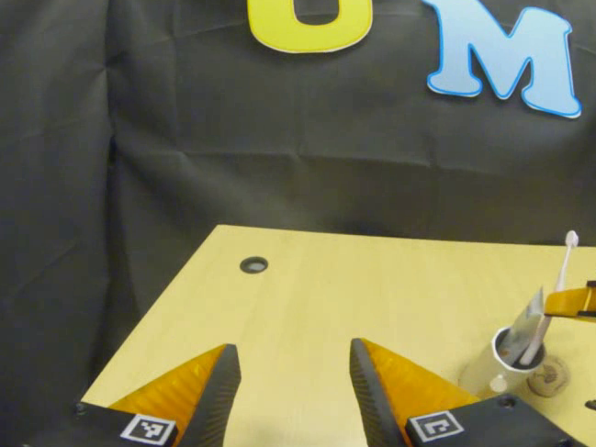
How far is pixel (334, 46) away from pixel (410, 269)? -> The 3D distance between pixel (334, 46) and pixel (410, 269) comes to 567 mm.
distance from camera to pixel (410, 269)? -> In camera coordinates, pixel (410, 269) has a depth of 561 mm.
Let me know the depth of pixel (299, 297). -> The picture puts pixel (299, 297) at a depth of 490 mm.
